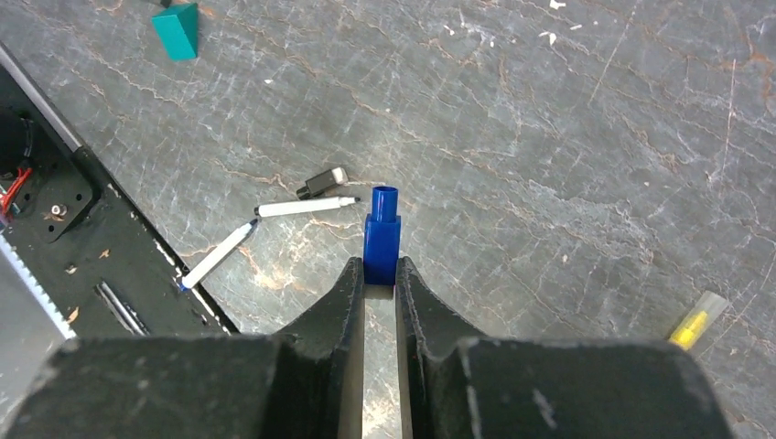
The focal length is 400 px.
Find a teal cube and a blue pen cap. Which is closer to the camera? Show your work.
Teal cube: pixel (176, 22), depth: about 31.8 cm
Blue pen cap: pixel (383, 221), depth: about 13.7 cm
Depths: 13.7 < 31.8
Closer to the camera: blue pen cap
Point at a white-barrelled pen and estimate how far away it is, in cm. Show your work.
Pixel: (241, 233)
Opposite edges: (181, 288), (256, 219)
Apparent span = sqrt((256 - 181)^2 + (288 - 219)^2) = 102 px
Real span: about 8.7 cm
Depth = focal length * real span / apparent span = 400 * 8.7 / 102 = 34.1 cm
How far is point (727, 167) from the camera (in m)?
0.259
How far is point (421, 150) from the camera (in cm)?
29.8
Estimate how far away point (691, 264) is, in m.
0.261
